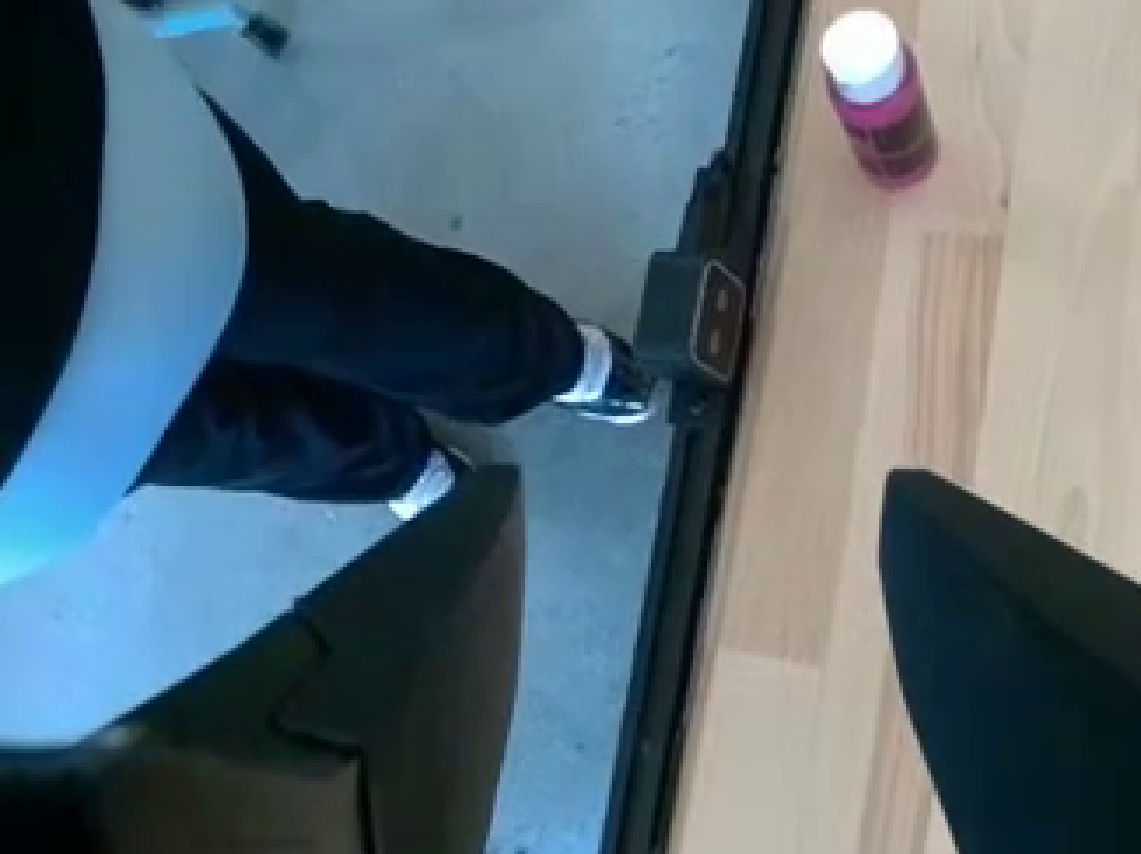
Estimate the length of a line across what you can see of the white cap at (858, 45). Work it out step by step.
Physical size ≈ 3.2 cm
Edge pixels: (843, 14), (884, 96)
Apparent size = √((884 - 843)² + (96 - 14)²) = 92 px
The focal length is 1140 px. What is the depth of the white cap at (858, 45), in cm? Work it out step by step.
Depth = focal length × physical size / apparent size = 1140 × 3.2 / 92 = 39.7 cm
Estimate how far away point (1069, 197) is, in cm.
45.4
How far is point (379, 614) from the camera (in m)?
0.07
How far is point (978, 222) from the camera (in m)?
0.47
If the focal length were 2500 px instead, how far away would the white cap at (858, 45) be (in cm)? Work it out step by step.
Depth = focal length × physical size / apparent size = 2500 × 3.2 / 92 = 87.0 cm
